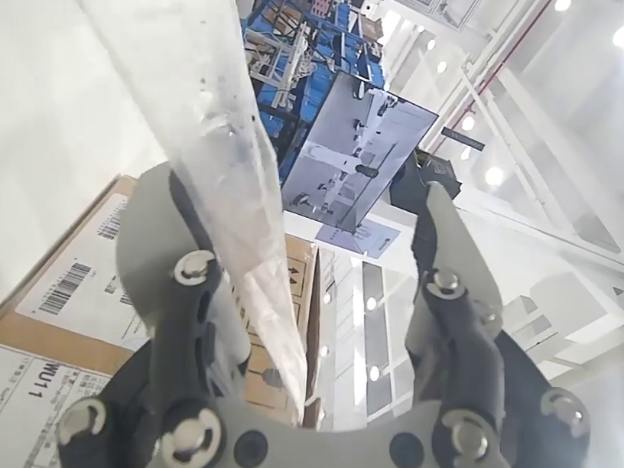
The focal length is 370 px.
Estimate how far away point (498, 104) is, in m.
5.52
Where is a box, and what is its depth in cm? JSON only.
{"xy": [41, 362], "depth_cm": 16.4}
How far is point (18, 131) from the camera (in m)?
0.14
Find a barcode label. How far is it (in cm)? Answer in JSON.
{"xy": [55, 301], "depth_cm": 18.5}
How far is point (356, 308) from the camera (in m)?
5.63
